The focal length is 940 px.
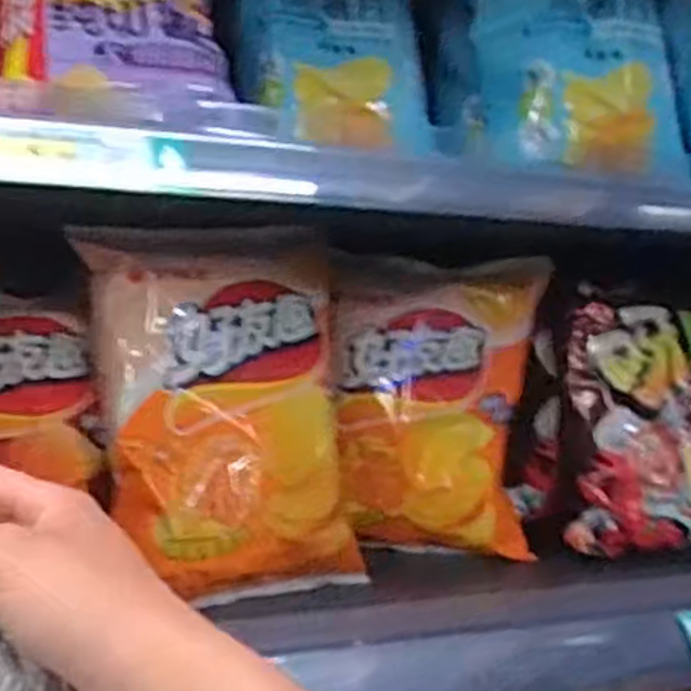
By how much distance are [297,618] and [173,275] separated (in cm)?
30.6

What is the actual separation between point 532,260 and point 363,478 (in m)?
0.19

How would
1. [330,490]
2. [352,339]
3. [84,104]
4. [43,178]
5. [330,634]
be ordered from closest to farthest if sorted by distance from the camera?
[43,178], [84,104], [330,490], [352,339], [330,634]

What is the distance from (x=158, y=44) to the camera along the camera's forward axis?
0.51m

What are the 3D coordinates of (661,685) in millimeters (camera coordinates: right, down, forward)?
(239, 257, 723)

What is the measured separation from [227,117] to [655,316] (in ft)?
1.13

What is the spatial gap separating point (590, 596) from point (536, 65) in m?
0.39

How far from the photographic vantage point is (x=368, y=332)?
2.098 feet

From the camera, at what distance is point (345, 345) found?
2.119ft

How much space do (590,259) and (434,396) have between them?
0.15m

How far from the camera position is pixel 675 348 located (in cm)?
67.6

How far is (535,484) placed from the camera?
2.340 feet

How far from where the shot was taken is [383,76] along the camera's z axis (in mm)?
659

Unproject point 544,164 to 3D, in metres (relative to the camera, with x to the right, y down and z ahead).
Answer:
(0.135, -0.123, 0.634)

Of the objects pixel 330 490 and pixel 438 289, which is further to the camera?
pixel 438 289

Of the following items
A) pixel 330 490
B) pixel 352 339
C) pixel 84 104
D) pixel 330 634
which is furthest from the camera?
pixel 330 634

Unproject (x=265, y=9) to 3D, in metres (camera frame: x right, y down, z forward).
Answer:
(-0.057, -0.238, 0.653)

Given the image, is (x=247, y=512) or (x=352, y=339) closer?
(x=247, y=512)

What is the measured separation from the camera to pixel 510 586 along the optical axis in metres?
0.71

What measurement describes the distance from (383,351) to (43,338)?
227mm

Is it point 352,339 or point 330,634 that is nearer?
point 352,339

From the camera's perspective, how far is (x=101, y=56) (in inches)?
19.92

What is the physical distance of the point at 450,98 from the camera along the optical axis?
2.361 ft
